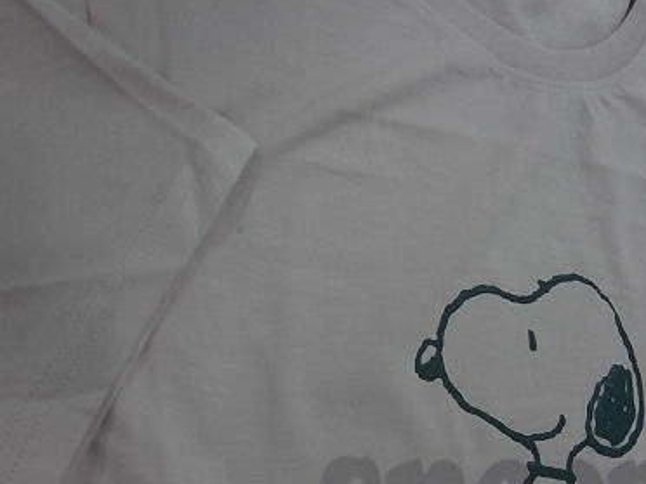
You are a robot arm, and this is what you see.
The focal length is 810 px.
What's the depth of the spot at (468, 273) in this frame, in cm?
33

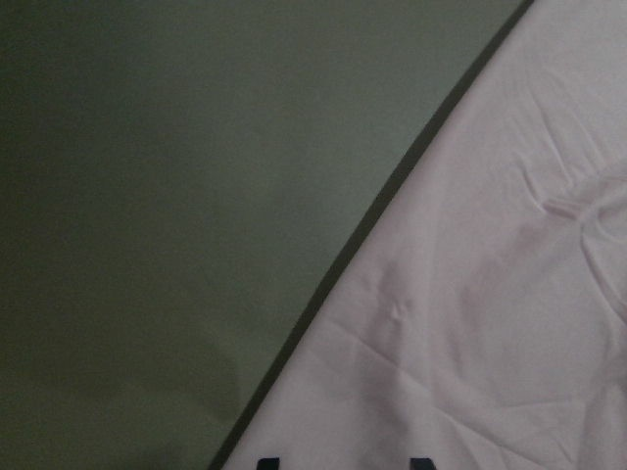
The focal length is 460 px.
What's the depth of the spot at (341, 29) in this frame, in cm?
21

